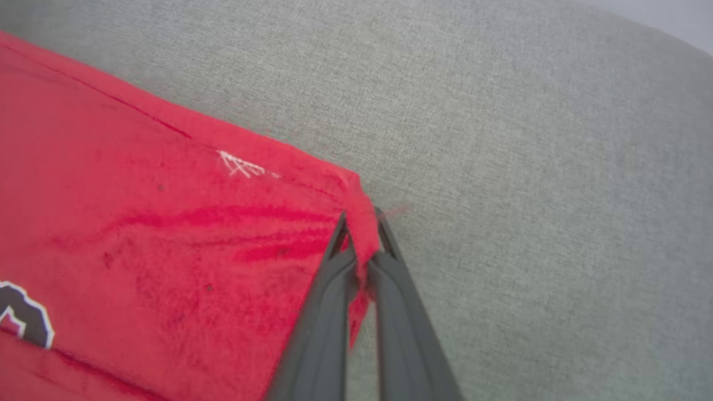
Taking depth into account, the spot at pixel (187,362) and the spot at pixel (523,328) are 7 in apart.
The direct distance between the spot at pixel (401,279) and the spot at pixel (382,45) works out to 7 in.
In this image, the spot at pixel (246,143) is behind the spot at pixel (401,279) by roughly 3 in.
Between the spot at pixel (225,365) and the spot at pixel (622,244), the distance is 9 in.
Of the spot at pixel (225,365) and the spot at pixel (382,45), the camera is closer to the spot at pixel (225,365).
